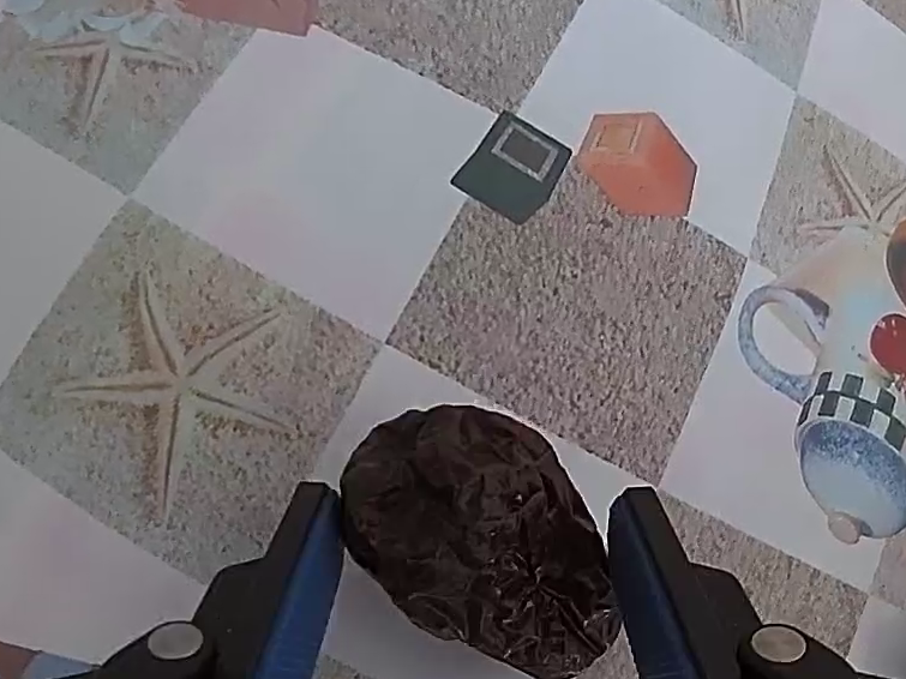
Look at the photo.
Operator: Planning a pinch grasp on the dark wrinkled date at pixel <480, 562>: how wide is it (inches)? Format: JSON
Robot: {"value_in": 1.3}
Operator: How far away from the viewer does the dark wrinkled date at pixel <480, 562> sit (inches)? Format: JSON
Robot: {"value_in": 3.9}
